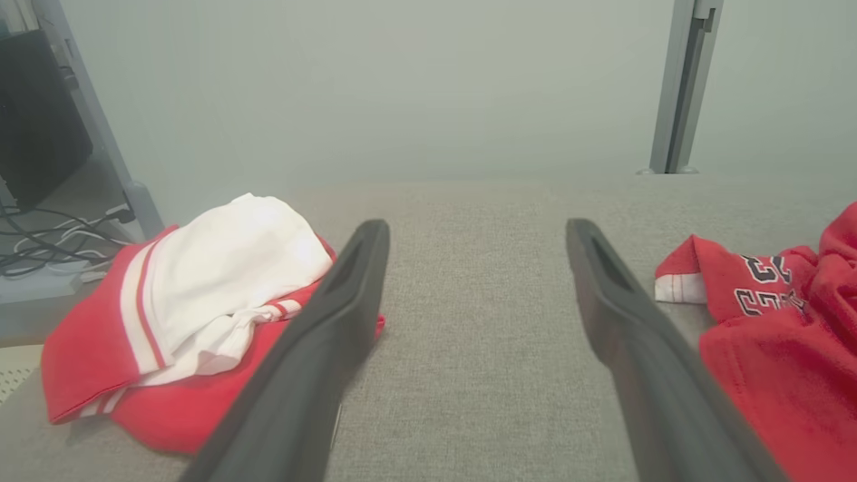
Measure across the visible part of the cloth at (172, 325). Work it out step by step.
True size: about 16.4 cm
Edge pixels: (108, 413), (267, 197)
Apparent size = sqrt((267 - 108)^2 + (413 - 197)^2) = 268 px
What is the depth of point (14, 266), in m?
1.009
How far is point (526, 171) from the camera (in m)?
0.795
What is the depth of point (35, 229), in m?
1.191
